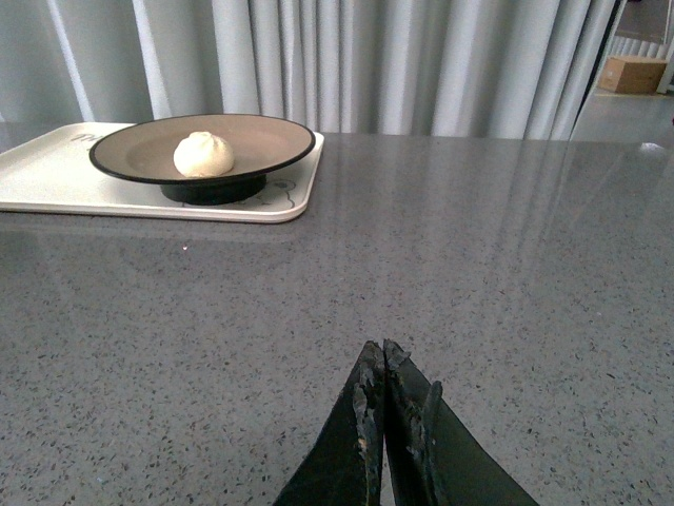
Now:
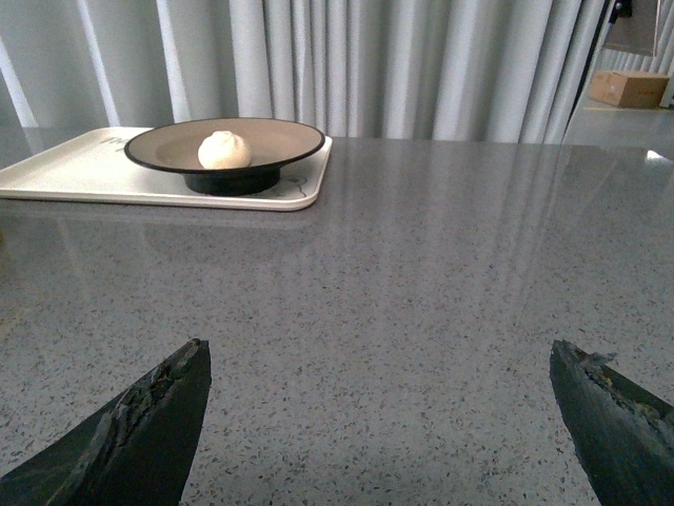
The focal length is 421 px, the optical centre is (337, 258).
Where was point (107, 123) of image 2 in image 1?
[81, 118]
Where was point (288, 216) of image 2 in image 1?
[273, 229]
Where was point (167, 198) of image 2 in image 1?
[139, 210]
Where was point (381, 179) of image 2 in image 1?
[377, 183]
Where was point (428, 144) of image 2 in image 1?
[427, 142]
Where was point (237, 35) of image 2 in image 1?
[219, 22]
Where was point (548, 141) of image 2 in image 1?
[555, 137]
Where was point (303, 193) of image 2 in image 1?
[292, 201]
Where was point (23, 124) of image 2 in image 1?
out of view
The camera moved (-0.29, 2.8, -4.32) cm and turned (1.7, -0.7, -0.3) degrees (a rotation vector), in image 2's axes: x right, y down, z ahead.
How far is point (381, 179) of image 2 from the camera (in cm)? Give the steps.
Same point in image 1: (377, 183)
Lens distortion: small
Without the rotation = (377, 183) rotated by (-1.7, 0.7, 0.3) degrees = (382, 196)
Disparity in y = 196 - 179 = 17 px
Pixels from centre = 196 - 258 = -62 px
Depth = (focal length · move down - pixels from centre · move ahead) / disparity = (421 · 2.8 - (-62) · (-4.32)) / 17 = (1178.8 - 267.84) / 17 = 910.96 / 17 = 53.6 cm
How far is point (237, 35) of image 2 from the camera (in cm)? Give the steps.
Same point in image 1: (219, 22)
Lens distortion: small
Without the rotation = (219, 22) rotated by (-1.7, 0.7, 0.3) degrees = (228, 38)
Disparity in x = 228 - 237 = -9 px, too small to triangulate
Depth ≈ 63.6 cm
